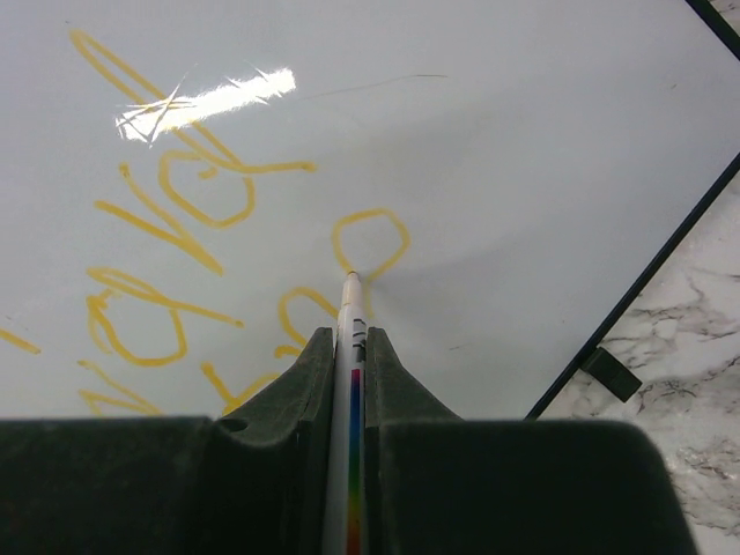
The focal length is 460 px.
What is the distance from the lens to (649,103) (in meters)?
0.185

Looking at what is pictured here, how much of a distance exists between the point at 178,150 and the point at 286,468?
13.6cm

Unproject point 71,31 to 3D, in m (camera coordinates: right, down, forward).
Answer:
(-0.100, -0.082, 0.148)

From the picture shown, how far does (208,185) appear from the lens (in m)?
0.166

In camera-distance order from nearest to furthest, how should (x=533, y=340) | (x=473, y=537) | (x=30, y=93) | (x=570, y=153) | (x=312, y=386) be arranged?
(x=473, y=537), (x=312, y=386), (x=30, y=93), (x=570, y=153), (x=533, y=340)

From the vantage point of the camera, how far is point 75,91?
0.153 m

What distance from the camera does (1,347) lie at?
173mm

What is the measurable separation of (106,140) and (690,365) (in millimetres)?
271

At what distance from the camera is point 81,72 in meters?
0.151

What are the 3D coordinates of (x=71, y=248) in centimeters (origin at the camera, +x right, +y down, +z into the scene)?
(-11.2, -1.2, 16.6)

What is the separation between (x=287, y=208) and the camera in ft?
0.566

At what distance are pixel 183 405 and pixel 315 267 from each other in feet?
0.267

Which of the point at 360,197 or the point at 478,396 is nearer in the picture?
the point at 360,197

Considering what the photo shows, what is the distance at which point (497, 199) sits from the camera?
18.4cm

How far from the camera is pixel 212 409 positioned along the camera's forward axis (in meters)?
0.192

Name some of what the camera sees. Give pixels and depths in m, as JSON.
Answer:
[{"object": "marker", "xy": [349, 405], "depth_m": 0.110}]

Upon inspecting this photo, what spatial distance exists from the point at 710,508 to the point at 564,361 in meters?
0.096

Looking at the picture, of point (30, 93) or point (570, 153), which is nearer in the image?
point (30, 93)
